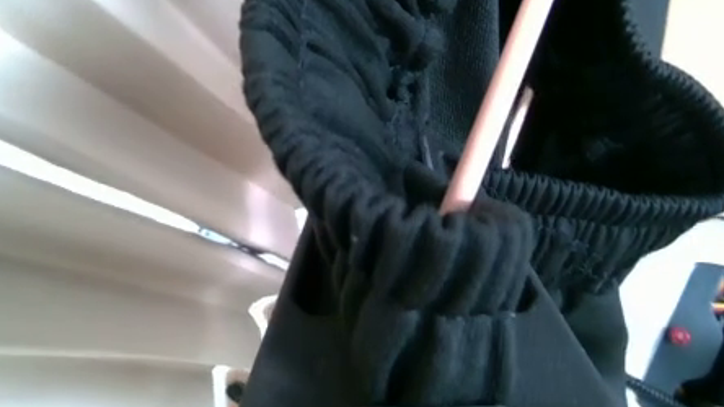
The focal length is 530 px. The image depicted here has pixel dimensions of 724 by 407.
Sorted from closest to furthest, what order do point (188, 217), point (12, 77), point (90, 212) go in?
point (12, 77), point (90, 212), point (188, 217)

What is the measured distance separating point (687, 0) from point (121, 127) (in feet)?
4.47

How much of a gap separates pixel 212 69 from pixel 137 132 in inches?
6.02

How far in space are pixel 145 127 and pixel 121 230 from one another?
0.16m

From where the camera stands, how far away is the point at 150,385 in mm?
995

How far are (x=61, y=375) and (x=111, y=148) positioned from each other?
1.196 ft

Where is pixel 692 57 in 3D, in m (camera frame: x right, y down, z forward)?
(0.808, -0.358, 1.293)

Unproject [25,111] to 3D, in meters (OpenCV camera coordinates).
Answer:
(-0.396, -0.108, 0.612)

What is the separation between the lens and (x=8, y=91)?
1.926ft

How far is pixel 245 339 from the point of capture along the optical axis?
1296 millimetres

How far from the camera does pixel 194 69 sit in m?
0.78

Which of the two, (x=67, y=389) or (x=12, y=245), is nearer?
(x=12, y=245)

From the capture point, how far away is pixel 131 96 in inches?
28.80

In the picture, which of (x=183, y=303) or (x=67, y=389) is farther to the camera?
(x=183, y=303)

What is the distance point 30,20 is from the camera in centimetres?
56.7

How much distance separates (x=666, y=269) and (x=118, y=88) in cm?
93.9

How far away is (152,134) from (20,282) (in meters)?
0.27

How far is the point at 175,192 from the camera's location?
0.89 m

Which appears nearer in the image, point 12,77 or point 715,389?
point 12,77

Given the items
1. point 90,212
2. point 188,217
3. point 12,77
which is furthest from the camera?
point 188,217

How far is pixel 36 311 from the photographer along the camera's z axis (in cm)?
71.9

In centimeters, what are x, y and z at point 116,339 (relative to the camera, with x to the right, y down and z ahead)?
(-39.9, 22.0, 86.8)

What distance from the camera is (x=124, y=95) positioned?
723mm
